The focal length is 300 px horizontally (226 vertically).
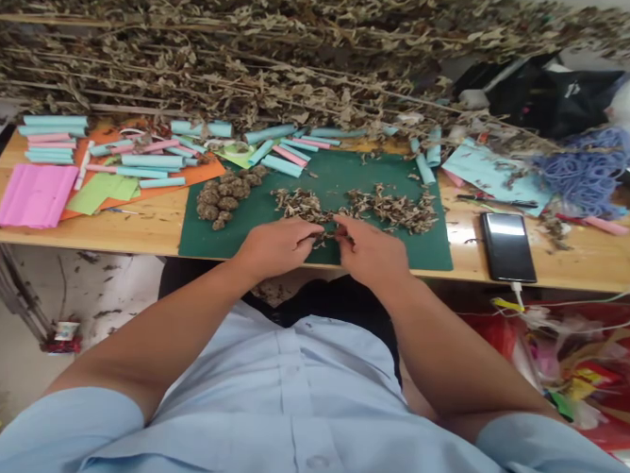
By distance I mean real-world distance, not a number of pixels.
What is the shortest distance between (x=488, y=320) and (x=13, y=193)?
106.9 cm

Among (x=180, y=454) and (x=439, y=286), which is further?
(x=439, y=286)

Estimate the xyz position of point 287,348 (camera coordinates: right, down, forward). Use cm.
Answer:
(-3.9, 20.5, 40.4)

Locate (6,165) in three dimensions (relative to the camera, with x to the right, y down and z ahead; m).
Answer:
(-0.509, -0.160, 0.414)

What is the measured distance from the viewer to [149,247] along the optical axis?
42.8 centimetres

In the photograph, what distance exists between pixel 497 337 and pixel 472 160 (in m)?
0.569

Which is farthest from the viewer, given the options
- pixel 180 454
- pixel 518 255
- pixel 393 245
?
pixel 518 255

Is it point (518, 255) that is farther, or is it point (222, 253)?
point (518, 255)

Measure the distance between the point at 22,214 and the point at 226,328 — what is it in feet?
1.287

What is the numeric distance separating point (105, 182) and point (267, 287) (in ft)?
2.599

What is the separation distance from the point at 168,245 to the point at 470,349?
0.435 meters

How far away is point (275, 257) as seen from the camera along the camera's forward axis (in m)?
0.398

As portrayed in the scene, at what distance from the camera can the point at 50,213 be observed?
38.3cm

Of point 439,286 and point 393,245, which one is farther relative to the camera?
point 439,286

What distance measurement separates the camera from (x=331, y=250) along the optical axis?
50.3cm

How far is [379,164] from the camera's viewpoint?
606mm

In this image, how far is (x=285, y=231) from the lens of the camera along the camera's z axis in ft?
1.332

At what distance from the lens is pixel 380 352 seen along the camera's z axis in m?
0.538

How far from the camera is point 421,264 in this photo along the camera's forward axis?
54.9cm

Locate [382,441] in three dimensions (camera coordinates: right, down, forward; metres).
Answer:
(0.047, 0.192, 0.213)

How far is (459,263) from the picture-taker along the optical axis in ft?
1.858

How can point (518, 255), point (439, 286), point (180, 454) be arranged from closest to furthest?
point (180, 454) → point (518, 255) → point (439, 286)

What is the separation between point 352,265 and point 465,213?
288mm
